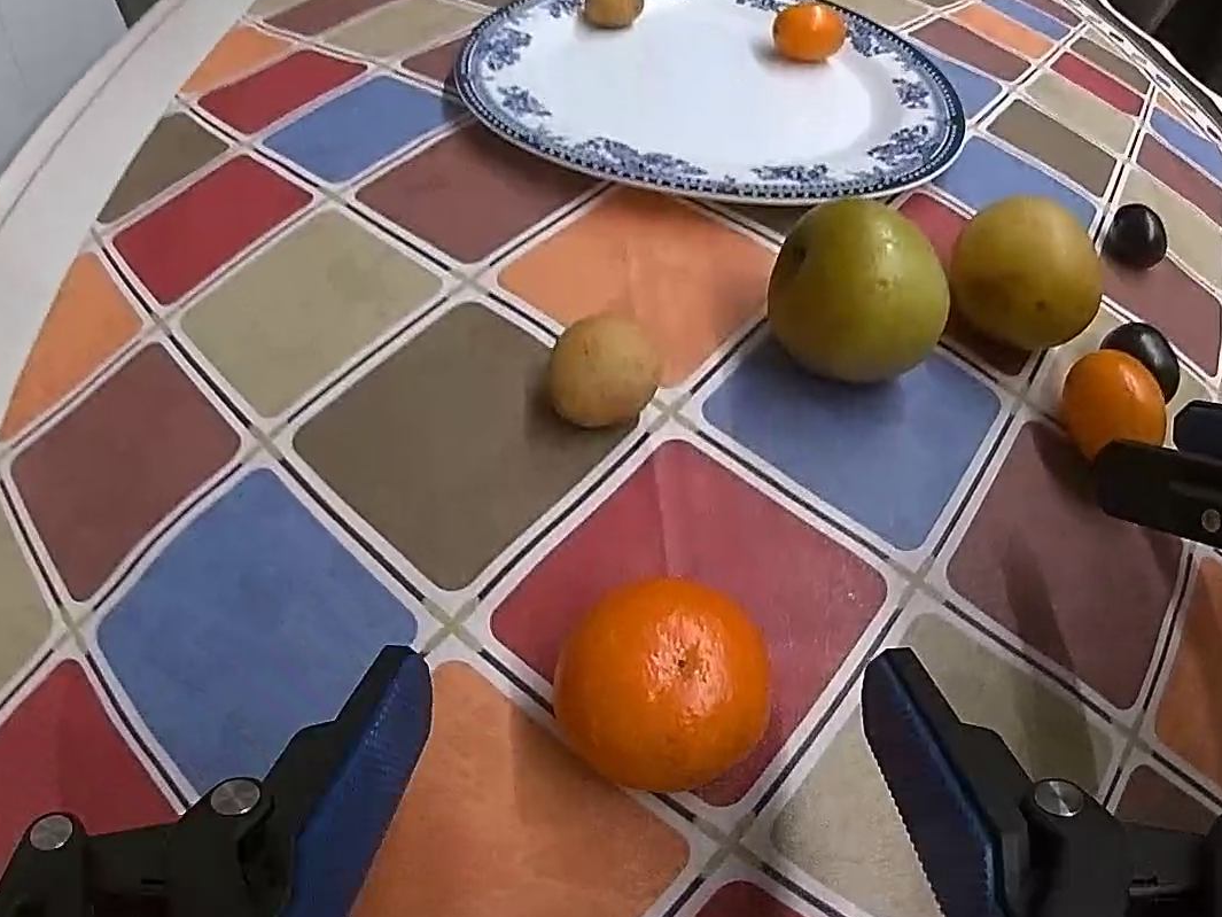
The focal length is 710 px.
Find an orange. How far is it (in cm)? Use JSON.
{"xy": [661, 683], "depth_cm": 11.3}
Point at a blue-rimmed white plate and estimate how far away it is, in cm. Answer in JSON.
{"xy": [919, 117], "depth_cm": 25.5}
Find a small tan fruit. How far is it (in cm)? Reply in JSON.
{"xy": [612, 2], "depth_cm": 27.9}
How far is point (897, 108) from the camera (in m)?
0.263
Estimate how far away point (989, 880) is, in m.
0.064
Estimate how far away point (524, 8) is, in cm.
28.3
